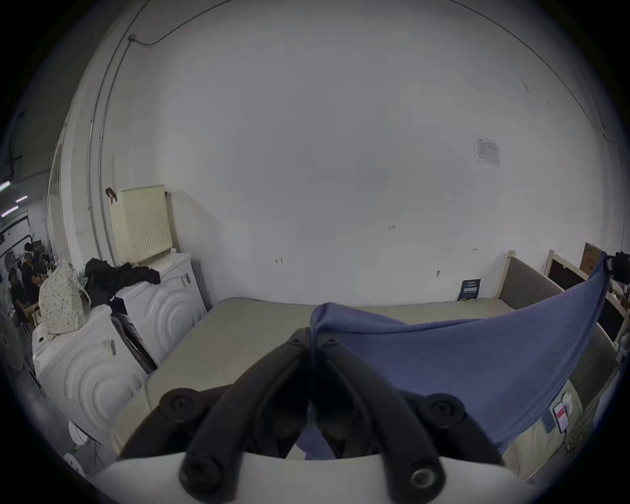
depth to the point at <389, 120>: 75 centimeters.
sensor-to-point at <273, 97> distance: 78 centimeters.
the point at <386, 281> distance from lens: 104 centimeters.
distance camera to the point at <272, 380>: 6 centimeters.
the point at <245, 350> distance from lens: 74 centimeters.
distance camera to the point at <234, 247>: 112 centimeters.
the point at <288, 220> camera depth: 101 centimeters.
